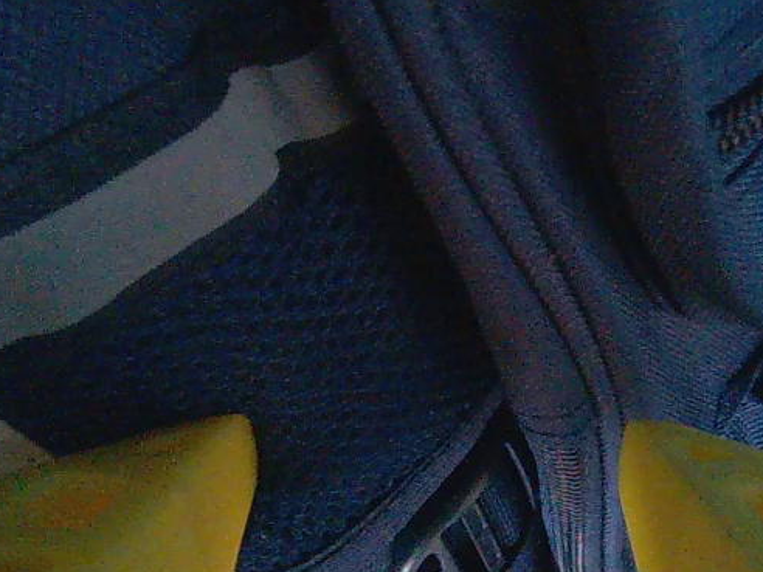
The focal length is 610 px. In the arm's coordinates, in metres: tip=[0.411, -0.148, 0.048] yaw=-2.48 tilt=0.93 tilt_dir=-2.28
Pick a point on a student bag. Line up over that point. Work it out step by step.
Student bag: at (335, 307)
Going straight down, the gripper lands at: (404, 434)
Error right in the picture ~ -0.008 m
Error up in the picture ~ 0.024 m
Picture right, in the arm's axes = (cos(yaw), sin(yaw)) = (cos(-2.48), sin(-2.48)) = (-0.789, -0.614)
Picture up, in the arm's axes = (-sin(yaw), cos(yaw)) = (0.614, -0.789)
Move = error right * picture right + error up * picture up = -0.008 * (-0.789, -0.614) + 0.024 * (0.614, -0.789) = (0.021, -0.014) m
Goal = tip + move = (0.411, -0.148) + (0.021, -0.014) = (0.432, -0.162) m
Distance to move = sqrt(0.021**2 + (-0.014)**2) = 0.025 m
Lined up to begin with (within 0.02 m)? 0.025 >= 0.02, so no
